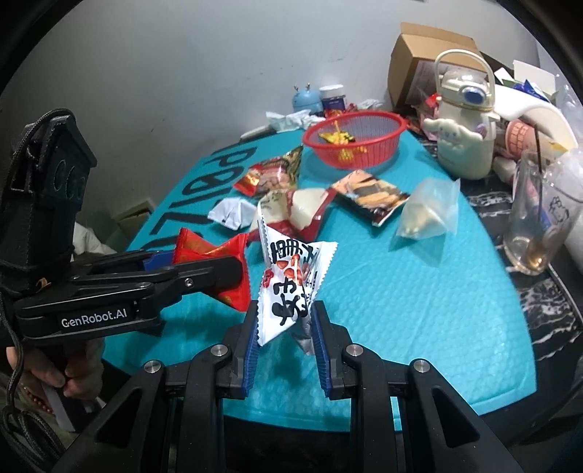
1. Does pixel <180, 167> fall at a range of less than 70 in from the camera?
yes
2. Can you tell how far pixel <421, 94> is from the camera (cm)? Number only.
35.0
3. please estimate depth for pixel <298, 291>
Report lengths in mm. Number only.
108
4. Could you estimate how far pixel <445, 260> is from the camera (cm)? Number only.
17.9
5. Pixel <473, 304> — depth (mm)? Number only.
140
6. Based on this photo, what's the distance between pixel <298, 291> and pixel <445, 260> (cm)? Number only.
16.6
